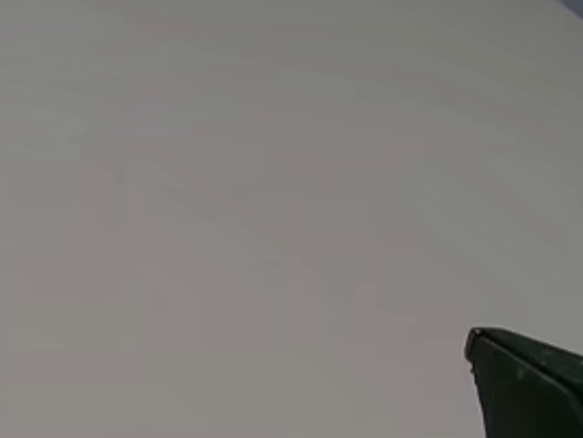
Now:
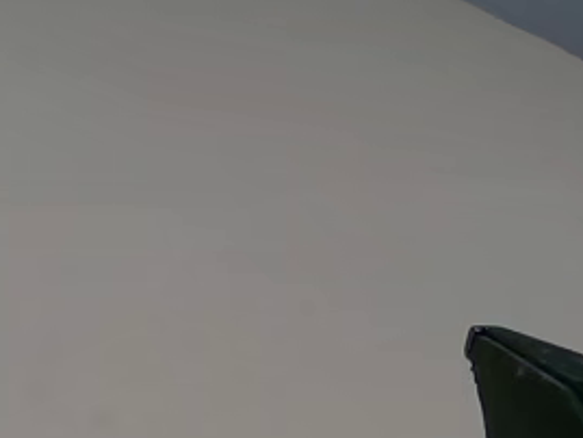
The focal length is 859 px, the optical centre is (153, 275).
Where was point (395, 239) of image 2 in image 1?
[375, 160]
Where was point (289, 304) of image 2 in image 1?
[267, 209]
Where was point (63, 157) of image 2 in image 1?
[59, 54]
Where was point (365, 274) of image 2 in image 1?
[343, 189]
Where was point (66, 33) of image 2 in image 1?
out of view
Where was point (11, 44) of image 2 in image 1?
out of view
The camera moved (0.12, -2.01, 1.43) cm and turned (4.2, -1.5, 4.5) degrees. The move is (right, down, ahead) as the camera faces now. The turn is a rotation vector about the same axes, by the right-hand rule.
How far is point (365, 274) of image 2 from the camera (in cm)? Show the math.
Match in image 1: (343, 189)
Lens distortion: small
Without the rotation = (343, 189) rotated by (-4.2, 1.5, -4.5) degrees = (361, 236)
Parallax in y = 236 - 274 = -38 px
Pixels from centre = 236 - 275 = -39 px
Depth = (focal length * move down - pixels from centre * move ahead) / parallax = (859 * (-2.01) - (-39) * 1.43) / (-38) = (-1726.59 - (-55.77)) / (-38) = -1670.82 / (-38) = 44.0 cm
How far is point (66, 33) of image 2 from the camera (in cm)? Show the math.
Match in image 1: out of view, so can't triangulate
Depth ~ 68.3 cm
